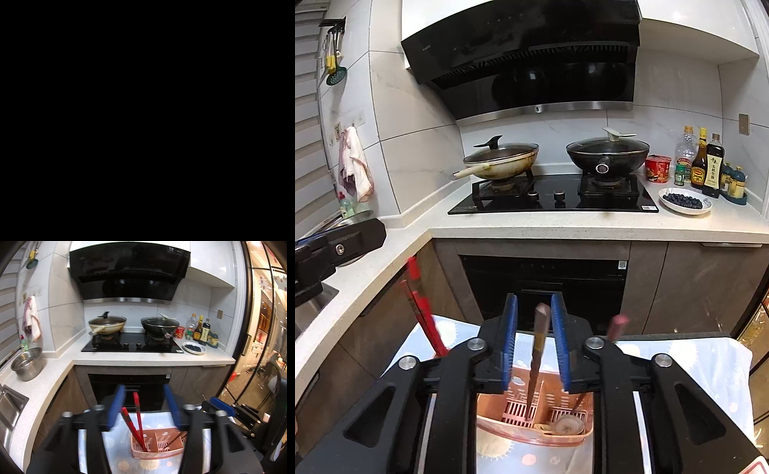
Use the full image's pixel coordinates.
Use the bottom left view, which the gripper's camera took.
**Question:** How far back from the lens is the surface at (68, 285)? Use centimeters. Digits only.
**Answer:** 59.1

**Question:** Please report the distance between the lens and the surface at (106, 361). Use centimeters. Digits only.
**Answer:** 64.6

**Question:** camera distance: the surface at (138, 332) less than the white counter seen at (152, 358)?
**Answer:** nope

